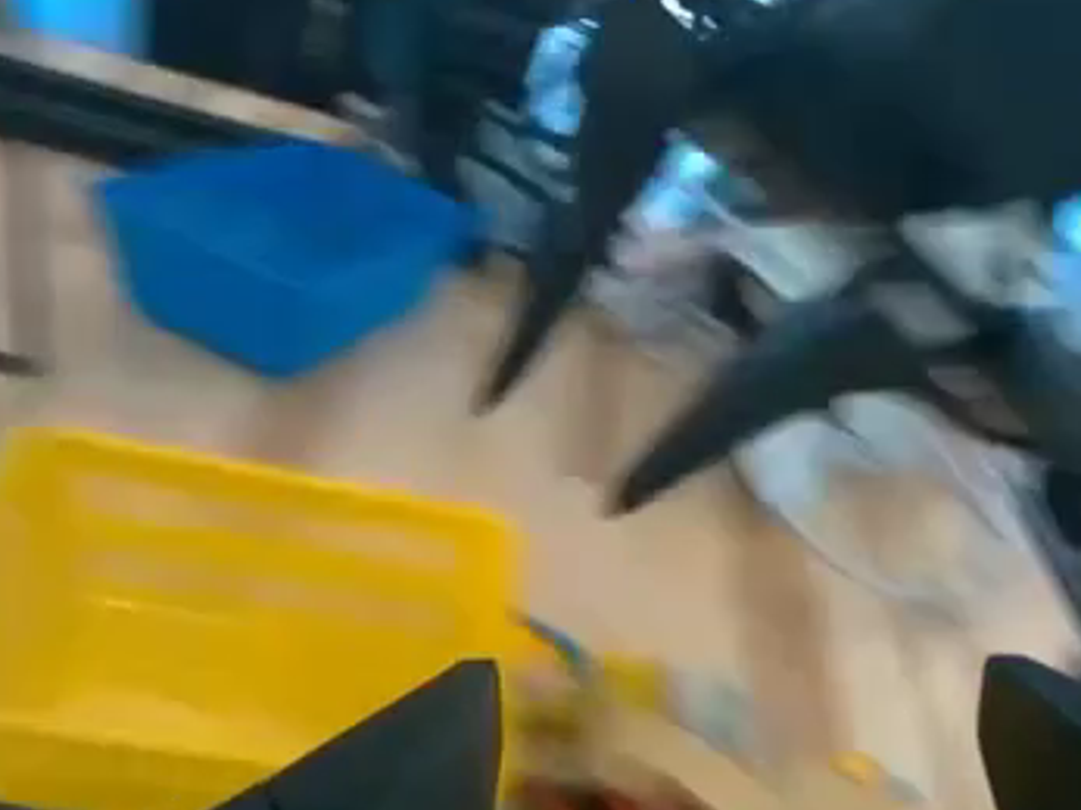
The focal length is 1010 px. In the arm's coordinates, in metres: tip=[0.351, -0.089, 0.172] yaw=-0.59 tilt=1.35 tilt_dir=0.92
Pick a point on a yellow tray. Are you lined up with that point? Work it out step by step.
Yellow tray: pixel (157, 624)
Going straight down, the gripper lands: below the image
Gap right in the image ≈ -0.132 m
Gap up in the image ≈ 0.173 m
Image right, in the arm's axes = (cos(yaw), sin(yaw)) = (cos(-0.59), sin(-0.59)) = (0.831, -0.556)
Image up, in the arm's axes = (-sin(yaw), cos(yaw)) = (0.556, 0.831)
Move = gap right · image right + gap up · image up = -0.132 · (0.831, -0.556) + 0.173 · (0.556, 0.831) = (-0.014, 0.217) m
New position = tip + move = (0.351, -0.089) + (-0.014, 0.217) = (0.337, 0.128) m
Distance to move = √((-0.014)² + 0.217²) = 0.217 m
Lined up (within 0.02 m)? 0.217 ≥ 0.02, so no
